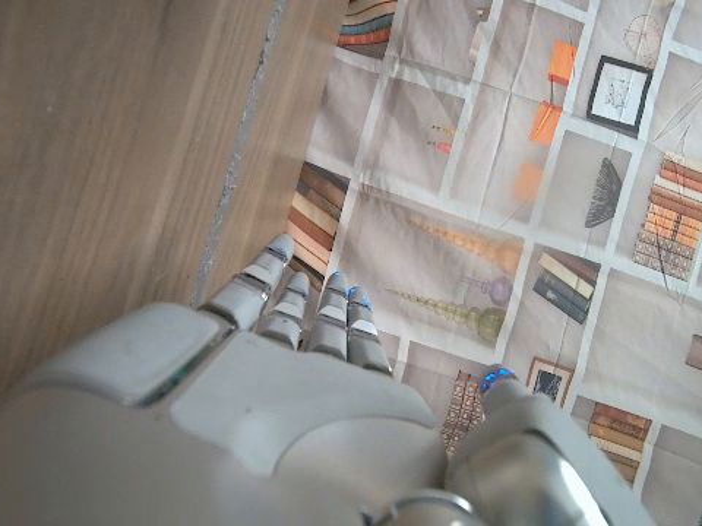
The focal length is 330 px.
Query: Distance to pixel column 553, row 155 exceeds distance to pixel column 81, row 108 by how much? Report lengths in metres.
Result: That's about 0.425 meters.
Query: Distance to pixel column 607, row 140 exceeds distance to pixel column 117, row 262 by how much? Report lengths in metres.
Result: That's about 0.384 meters.
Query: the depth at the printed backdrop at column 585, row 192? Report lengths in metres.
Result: 0.554 meters.
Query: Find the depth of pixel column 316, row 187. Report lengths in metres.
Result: Estimated at 0.548 meters.
